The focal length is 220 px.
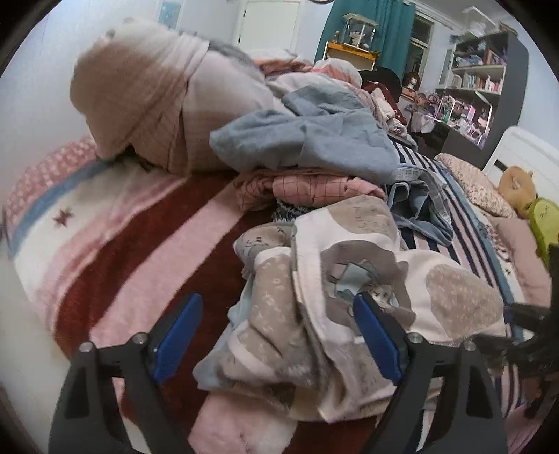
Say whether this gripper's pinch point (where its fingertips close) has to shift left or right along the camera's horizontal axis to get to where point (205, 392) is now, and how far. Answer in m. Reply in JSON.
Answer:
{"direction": "left", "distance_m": 0.059}

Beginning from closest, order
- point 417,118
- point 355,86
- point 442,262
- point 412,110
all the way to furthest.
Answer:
1. point 442,262
2. point 355,86
3. point 417,118
4. point 412,110

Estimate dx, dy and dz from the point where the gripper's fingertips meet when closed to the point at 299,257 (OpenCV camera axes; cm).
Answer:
(1.4, -2.1, 0.3)

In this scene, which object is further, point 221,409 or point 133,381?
point 221,409

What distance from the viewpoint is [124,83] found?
18.1 centimetres

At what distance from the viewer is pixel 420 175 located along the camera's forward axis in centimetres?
34.7

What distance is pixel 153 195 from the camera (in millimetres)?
294

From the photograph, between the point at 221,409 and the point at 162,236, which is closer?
the point at 221,409

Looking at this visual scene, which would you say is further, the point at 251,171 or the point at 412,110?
the point at 412,110

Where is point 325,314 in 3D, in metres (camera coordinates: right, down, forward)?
(0.028, 0.046, 0.116)

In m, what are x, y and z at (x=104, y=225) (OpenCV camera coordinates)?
(-0.240, -0.014, 0.226)

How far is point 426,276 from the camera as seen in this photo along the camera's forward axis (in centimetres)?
17.3

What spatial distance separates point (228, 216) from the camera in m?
0.289

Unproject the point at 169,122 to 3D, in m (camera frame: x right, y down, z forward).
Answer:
(-0.166, -0.173, 0.265)

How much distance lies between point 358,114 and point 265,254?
35.3 cm

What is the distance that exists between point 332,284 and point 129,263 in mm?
213

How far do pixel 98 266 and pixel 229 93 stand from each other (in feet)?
0.998

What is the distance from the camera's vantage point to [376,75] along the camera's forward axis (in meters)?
1.459

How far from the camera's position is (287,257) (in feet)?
0.445

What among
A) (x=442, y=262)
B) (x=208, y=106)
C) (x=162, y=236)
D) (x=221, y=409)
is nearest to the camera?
(x=221, y=409)

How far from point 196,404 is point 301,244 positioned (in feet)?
0.510

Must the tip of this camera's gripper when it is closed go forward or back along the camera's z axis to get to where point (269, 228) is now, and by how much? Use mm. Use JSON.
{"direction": "forward", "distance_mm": 51}

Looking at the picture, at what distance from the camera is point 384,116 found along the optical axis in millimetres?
1493

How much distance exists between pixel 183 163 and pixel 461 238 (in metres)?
0.679

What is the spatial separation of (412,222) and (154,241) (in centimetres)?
43.8

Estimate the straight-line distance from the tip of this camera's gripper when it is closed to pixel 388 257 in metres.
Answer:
0.099

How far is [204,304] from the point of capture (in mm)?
190
